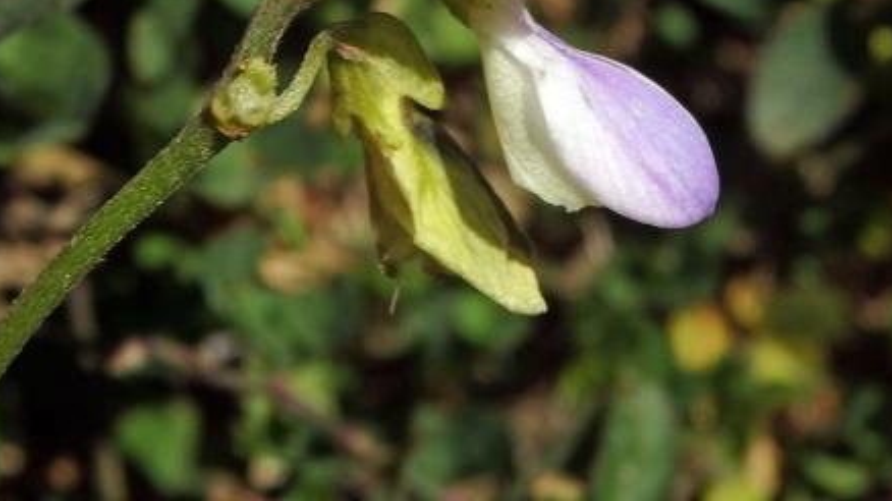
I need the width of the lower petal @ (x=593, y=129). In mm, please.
8 mm.

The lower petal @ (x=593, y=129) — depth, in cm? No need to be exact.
16 cm.

